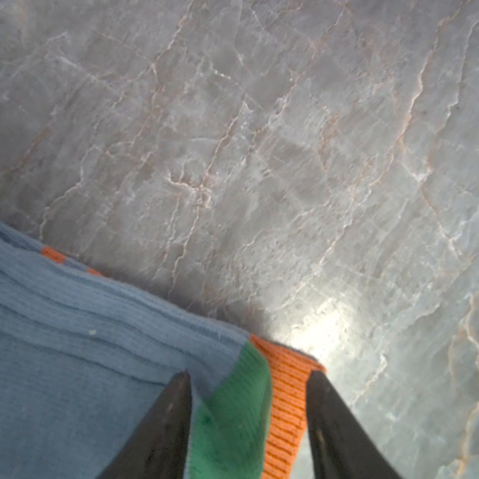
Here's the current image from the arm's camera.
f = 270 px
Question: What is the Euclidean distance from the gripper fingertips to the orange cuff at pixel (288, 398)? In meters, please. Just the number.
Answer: 0.026

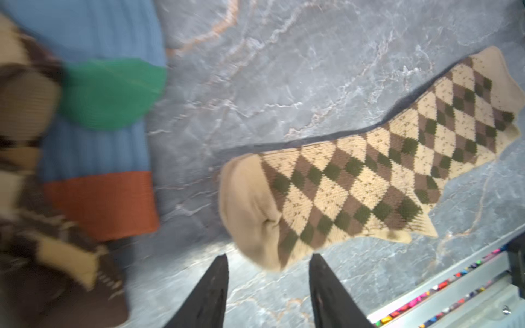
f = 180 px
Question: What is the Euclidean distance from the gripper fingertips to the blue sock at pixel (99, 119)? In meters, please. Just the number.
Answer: 0.126

